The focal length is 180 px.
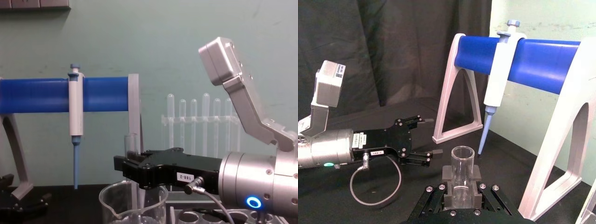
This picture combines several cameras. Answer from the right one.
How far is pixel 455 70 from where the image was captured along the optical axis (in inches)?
18.06

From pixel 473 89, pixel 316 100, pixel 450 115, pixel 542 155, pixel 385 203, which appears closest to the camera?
pixel 316 100

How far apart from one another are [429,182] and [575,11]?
0.643 metres

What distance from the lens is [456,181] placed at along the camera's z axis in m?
0.144

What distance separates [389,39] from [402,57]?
81 millimetres

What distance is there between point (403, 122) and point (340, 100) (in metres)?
0.423

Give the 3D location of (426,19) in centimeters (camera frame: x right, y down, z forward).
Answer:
(-7.8, -35.8, 70.3)

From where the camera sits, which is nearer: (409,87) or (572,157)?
(572,157)

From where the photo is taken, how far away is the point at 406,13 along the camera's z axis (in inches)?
26.14

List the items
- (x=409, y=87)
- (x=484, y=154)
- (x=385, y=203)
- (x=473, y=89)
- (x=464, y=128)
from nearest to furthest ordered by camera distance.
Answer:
(x=385, y=203)
(x=484, y=154)
(x=473, y=89)
(x=464, y=128)
(x=409, y=87)

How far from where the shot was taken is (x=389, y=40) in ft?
2.216

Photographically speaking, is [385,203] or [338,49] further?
[338,49]

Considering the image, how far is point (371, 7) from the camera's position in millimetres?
604

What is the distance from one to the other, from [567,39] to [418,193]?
63.7 cm

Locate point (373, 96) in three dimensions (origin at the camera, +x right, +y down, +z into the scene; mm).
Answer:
(-284, -62, 712)

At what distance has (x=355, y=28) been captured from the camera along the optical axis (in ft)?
1.938

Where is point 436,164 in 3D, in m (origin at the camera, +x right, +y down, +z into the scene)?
(-0.025, 0.121, 0.428)

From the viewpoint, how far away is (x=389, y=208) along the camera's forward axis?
0.324 m

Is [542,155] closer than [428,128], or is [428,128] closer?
[542,155]

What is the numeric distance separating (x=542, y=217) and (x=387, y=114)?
0.552 meters

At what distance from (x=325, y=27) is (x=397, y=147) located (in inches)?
19.02

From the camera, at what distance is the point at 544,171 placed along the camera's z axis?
26.0 centimetres

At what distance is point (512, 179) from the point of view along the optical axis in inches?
15.03
